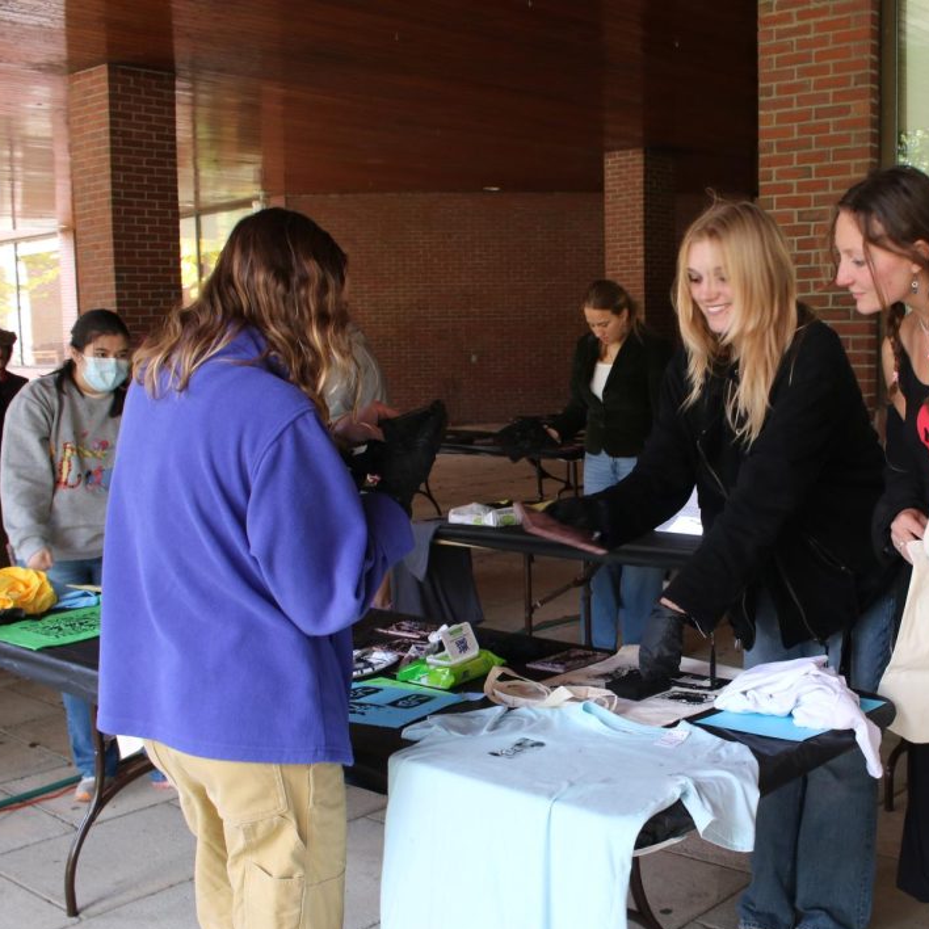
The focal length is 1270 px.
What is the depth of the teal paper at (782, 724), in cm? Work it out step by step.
Edge pixels: (702, 726), (891, 708)
Actual size ≈ 35.9 cm
Size in pixels = √((891 − 702)² + (726 − 708)²) = 190 px
Depth = focal length × actual size ÷ size in pixels = 1270 × 35.9 ÷ 190 = 240.0 cm
